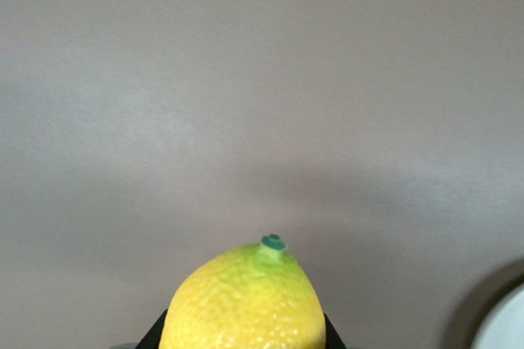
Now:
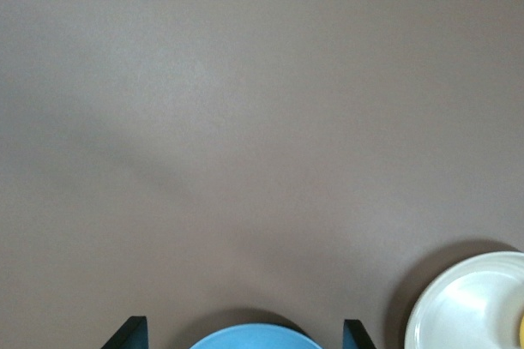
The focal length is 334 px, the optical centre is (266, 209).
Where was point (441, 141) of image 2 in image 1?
[432, 170]
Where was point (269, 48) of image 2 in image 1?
[201, 151]
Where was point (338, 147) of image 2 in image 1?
[320, 224]
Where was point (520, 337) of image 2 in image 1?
out of view
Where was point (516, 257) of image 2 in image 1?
out of view
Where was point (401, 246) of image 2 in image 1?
[431, 297]
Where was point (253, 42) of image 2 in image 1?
[181, 152]
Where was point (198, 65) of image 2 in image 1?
[133, 201]
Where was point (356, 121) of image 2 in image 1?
[329, 188]
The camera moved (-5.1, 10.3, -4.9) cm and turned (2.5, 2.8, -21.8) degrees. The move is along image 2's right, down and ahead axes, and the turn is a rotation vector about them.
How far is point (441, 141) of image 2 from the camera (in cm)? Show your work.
In image 1: (432, 170)
Lens distortion: small
With the camera's turn undone = (432, 170) rotated by (-2.5, -2.8, 21.8) degrees = (412, 245)
Disparity in y = 245 - 141 = 104 px
Pixels from centre = 245 - 209 = 36 px
Depth = (focal length × move down - pixels from centre × move ahead) / disparity = (334 × 10.3 - 36 × (-4.9)) / 104 = (3440.2 - (-176.4)) / 104 = 3616.6 / 104 = 34.8 cm
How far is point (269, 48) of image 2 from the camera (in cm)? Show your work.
In image 1: (201, 151)
Lens distortion: small
With the camera's turn undone = (201, 151) rotated by (-2.5, -2.8, 21.8) degrees = (208, 142)
Disparity in y = 142 - 48 = 94 px
Pixels from centre = 142 - 209 = -67 px
Depth = (focal length × move down - pixels from centre × move ahead) / disparity = (334 × 10.3 - (-67) × (-4.9)) / 94 = (3440.2 - 328.3) / 94 = 3111.9 / 94 = 33.1 cm
